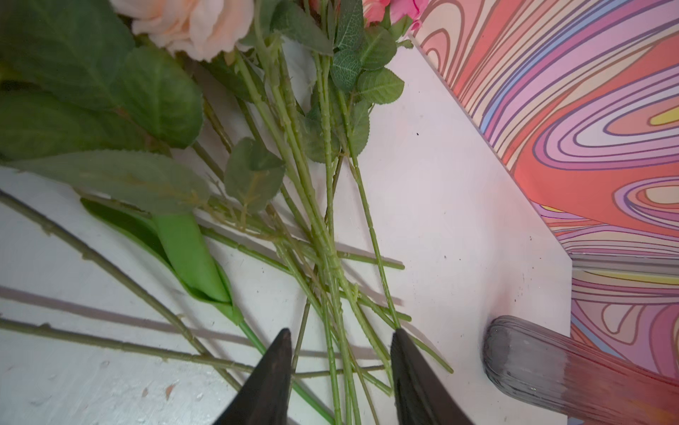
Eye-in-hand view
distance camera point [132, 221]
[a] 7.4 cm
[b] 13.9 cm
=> b
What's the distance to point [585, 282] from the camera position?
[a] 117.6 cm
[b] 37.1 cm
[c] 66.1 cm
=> c
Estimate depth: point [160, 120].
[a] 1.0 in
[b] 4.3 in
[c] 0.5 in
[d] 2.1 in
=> b
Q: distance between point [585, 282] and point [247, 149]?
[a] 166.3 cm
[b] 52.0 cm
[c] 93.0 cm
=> c
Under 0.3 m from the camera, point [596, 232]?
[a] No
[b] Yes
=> a
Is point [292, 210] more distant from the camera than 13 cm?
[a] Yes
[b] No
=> a
